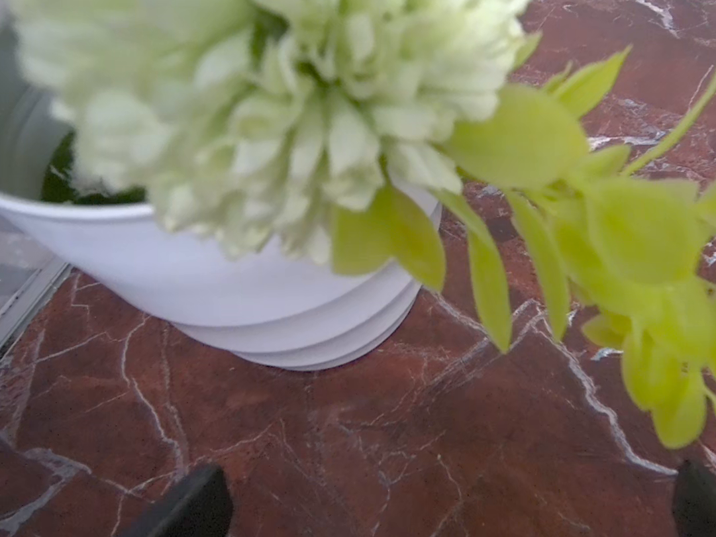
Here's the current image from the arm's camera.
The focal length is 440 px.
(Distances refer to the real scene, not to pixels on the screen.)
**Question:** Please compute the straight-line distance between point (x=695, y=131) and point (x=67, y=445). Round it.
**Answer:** 0.33 m

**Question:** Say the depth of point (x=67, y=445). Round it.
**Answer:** 0.20 m

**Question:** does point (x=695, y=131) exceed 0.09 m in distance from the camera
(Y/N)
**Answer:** Y

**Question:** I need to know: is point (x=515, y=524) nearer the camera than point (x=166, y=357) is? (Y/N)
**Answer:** Y

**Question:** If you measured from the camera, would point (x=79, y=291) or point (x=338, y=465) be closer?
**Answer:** point (x=338, y=465)

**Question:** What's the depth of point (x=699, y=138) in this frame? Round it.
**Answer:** 0.21 m

